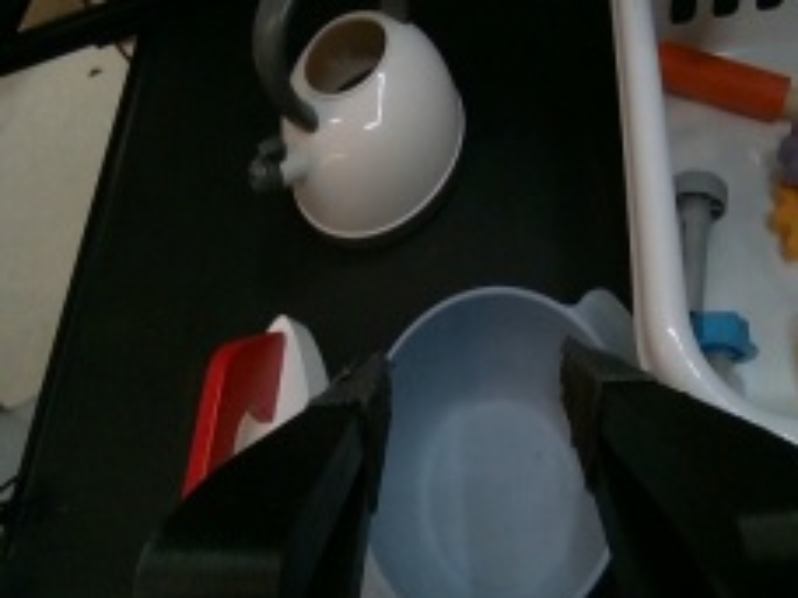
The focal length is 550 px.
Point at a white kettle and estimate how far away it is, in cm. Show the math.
Position in the image: (372, 131)
Edge pixels: (262, 81), (451, 86)
Span in pixels = √((451 − 262)² + (86 − 81)²) = 189 px
True span ≈ 11.5 cm
Depth = focal length × true span / span in pixels = 550 × 11.5 / 189 = 33.5 cm
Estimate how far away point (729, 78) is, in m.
0.315
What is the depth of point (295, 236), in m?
0.365
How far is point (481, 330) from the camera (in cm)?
27.6
